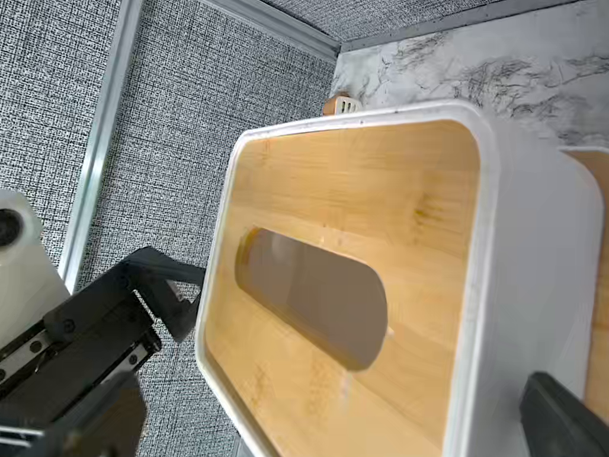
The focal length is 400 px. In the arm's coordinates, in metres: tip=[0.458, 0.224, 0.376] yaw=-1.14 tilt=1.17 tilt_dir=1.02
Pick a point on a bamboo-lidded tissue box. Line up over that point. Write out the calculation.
Bamboo-lidded tissue box: pixel (401, 280)
Going straight down, the gripper lands at: (397, 397)
Offset right in the image ≈ 0.004 m
Offset up in the image ≈ 0.029 m
Image right, in the arm's axes = (cos(yaw), sin(yaw)) = (cos(-1.14), sin(-1.14)) = (0.418, -0.909)
Image up, in the arm's axes = (-sin(yaw), cos(yaw)) = (0.909, 0.418)
Move = offset right × image right + offset up × image up = 0.004 × (0.418, -0.909) + 0.029 × (0.909, 0.418) = (0.028, 0.008) m
Target = tip + move = (0.458, 0.224) + (0.028, 0.008) = (0.486, 0.232) m
Length of the move = √(0.028² + 0.008²) = 0.029 m
Lined up before the move (within 0.02 m)? 0.029 ≥ 0.02, so no
